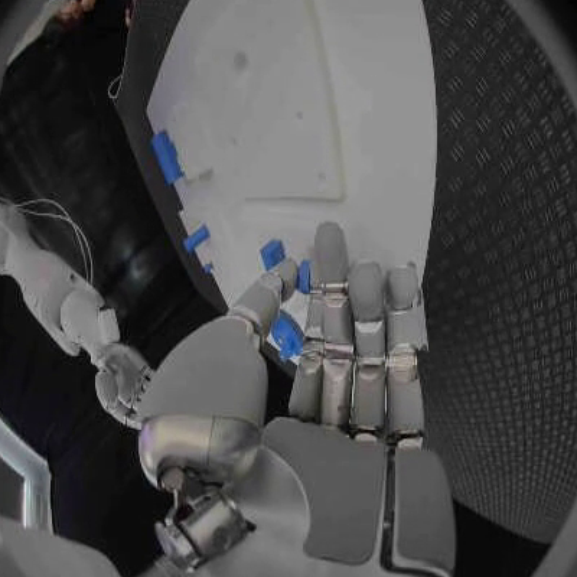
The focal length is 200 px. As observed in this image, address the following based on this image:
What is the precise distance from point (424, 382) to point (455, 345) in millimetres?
48

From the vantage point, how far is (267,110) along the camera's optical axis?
105 mm

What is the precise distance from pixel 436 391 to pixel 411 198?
0.13m

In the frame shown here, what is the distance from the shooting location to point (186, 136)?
6.87 inches

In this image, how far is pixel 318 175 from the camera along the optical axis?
0.354ft

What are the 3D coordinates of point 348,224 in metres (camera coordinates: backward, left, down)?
(-0.119, -0.038, -0.033)

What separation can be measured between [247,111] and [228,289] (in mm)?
265

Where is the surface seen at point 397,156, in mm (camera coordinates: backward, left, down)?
(-80, -53, -53)

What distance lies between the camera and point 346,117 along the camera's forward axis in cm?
8.6

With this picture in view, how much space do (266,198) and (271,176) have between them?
25 millimetres

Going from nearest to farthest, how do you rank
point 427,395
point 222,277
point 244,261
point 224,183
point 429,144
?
point 429,144, point 427,395, point 224,183, point 244,261, point 222,277

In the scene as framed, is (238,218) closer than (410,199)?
No

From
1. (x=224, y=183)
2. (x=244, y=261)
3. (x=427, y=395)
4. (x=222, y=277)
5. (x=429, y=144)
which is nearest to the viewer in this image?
(x=429, y=144)

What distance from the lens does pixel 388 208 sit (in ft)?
0.32

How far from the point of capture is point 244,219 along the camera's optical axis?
0.648 ft

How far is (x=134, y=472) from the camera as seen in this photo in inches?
21.33

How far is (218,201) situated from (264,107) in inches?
5.21

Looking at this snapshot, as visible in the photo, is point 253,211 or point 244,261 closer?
point 253,211

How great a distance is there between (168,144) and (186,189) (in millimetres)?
75

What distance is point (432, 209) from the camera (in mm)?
81

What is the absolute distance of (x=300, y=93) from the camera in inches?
3.41

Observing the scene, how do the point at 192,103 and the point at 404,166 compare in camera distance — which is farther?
the point at 192,103

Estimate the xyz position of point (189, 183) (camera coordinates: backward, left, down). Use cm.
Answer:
(-25.5, 14.5, -12.7)
